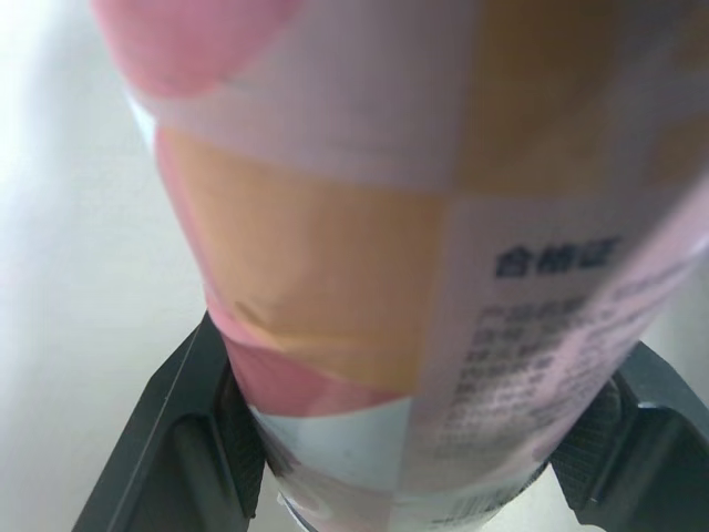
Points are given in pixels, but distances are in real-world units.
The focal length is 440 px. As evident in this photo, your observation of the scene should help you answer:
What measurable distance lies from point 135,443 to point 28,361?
8.1 cm

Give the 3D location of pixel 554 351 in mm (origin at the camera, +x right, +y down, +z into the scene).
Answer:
(25, 11, 54)

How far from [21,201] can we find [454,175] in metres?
0.148

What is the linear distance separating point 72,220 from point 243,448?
0.342 ft

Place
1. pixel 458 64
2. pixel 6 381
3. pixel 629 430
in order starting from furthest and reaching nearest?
1. pixel 6 381
2. pixel 629 430
3. pixel 458 64

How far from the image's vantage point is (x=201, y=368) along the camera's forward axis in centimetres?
6.3

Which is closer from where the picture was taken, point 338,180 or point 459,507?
point 338,180

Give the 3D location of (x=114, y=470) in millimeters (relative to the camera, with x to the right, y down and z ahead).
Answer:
(-31, 26, 55)

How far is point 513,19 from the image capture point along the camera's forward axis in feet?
0.114

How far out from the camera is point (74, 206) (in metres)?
0.133

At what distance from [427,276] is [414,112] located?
0.055 feet

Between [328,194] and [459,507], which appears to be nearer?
[328,194]

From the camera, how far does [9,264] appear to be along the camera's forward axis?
12.6 centimetres

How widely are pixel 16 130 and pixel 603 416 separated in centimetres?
18.4

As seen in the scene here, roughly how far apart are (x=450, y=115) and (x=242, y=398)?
0.162ft

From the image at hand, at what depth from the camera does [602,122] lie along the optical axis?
39 mm

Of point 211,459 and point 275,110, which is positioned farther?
point 211,459

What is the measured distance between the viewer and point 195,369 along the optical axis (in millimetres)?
63

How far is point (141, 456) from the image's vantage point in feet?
0.182

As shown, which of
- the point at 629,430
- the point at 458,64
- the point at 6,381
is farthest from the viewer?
the point at 6,381

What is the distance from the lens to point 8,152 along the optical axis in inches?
5.58

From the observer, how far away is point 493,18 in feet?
0.113

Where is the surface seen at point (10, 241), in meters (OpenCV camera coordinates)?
(-0.104, -0.008, 0.129)
